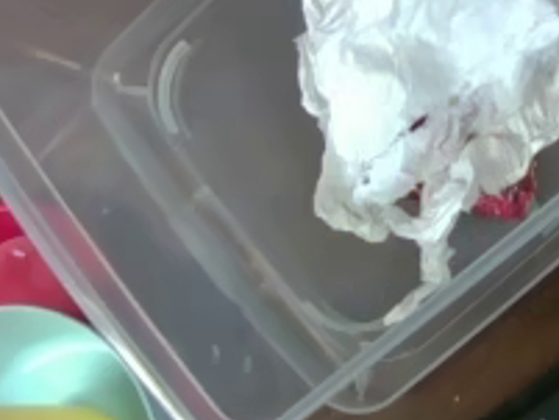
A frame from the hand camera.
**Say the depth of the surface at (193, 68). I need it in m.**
0.394

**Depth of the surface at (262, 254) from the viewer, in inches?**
14.9

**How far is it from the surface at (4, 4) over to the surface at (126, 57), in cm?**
7.1

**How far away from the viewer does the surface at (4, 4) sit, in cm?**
33.5

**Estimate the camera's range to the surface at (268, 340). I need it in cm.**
36.3

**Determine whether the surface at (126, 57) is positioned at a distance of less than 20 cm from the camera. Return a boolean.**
false

